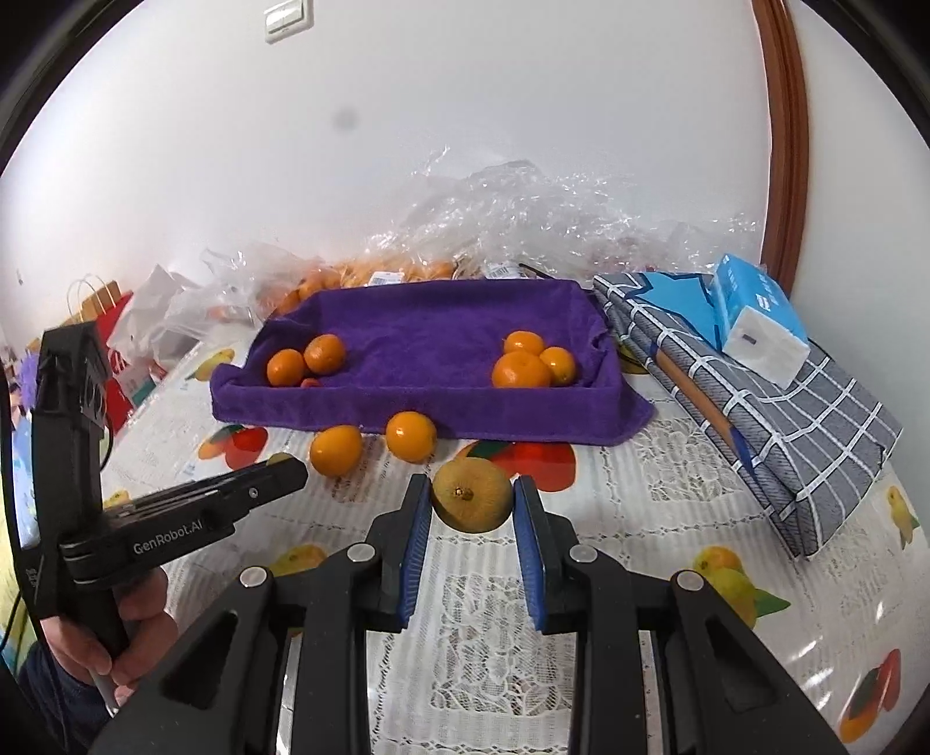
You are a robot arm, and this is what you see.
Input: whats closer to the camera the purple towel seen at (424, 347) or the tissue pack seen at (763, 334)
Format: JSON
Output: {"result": "tissue pack"}
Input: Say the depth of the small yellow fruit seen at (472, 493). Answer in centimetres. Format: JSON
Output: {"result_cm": 11.0}
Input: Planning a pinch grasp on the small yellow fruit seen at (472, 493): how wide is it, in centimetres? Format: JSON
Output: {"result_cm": 2.6}
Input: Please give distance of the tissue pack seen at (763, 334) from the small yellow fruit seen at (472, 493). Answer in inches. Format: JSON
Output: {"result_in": 11.7}
